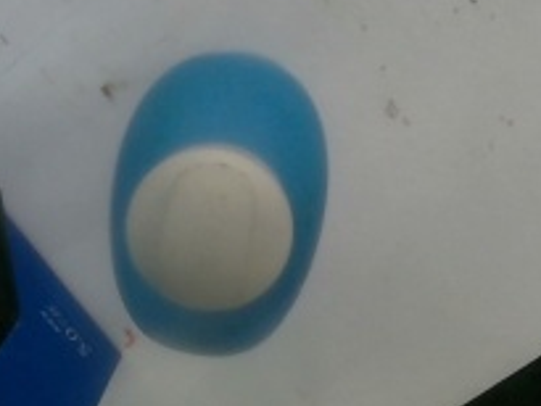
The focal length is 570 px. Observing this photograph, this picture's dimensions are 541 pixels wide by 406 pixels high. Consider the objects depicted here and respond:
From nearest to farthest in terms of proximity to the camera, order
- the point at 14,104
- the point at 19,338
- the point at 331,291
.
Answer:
the point at 19,338 < the point at 14,104 < the point at 331,291

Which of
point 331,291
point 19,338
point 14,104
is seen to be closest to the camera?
point 19,338

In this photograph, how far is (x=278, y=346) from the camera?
1.057ft

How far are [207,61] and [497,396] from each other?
35.0cm

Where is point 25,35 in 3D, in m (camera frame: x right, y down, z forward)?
(-0.124, -0.085, 0.280)

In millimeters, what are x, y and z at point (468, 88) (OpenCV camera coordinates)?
(99, -58, 293)

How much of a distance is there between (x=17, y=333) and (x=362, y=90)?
0.200m

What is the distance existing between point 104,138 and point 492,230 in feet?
0.689

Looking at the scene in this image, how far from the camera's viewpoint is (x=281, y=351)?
32.3 centimetres

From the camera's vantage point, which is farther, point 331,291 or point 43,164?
point 331,291

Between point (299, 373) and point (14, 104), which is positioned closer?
point (14, 104)

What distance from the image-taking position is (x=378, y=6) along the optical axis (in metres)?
0.283

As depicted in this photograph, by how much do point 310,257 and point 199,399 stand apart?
4.16 inches

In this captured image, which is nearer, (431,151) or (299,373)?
(431,151)

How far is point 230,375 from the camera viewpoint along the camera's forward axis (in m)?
0.325

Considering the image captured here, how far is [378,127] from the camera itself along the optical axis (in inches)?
11.67

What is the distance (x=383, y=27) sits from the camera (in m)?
0.285

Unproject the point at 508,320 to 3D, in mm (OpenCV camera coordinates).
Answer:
(130, 64, 323)

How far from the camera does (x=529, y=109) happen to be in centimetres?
29.7

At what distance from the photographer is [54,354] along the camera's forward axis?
0.263 m

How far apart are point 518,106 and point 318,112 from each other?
0.102 metres

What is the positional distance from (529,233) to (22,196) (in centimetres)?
27.0

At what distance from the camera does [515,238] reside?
0.312m
